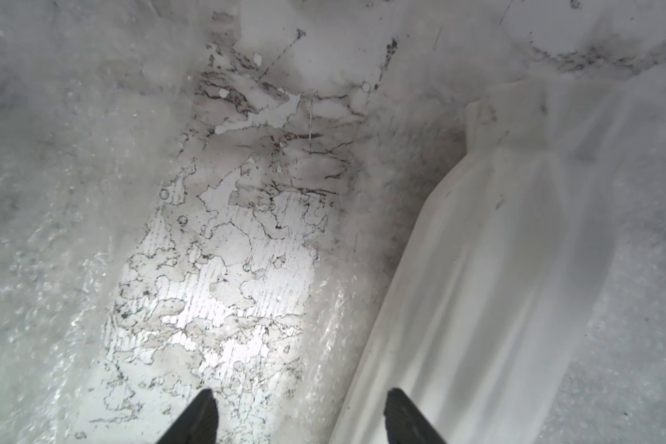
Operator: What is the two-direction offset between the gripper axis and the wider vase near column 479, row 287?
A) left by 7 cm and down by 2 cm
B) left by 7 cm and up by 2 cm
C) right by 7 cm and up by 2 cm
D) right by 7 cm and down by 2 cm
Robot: C
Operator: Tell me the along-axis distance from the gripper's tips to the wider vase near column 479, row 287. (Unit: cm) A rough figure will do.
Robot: 4 cm
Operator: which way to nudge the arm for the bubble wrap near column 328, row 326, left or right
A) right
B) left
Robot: A
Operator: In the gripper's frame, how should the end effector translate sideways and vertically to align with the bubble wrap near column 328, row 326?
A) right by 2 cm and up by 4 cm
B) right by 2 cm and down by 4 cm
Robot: B
